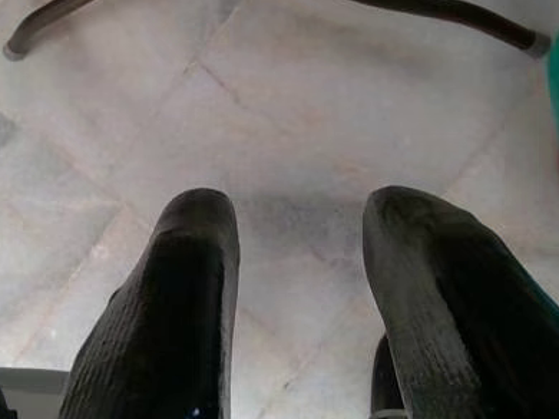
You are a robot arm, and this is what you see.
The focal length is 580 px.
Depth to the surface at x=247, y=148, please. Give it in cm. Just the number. 67.9
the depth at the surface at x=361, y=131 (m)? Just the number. 0.664
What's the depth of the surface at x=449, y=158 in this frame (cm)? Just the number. 65.0
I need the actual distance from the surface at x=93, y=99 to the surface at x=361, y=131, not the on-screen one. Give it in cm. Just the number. 33.7
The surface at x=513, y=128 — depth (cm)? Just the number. 64.3
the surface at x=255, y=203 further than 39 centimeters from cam yes
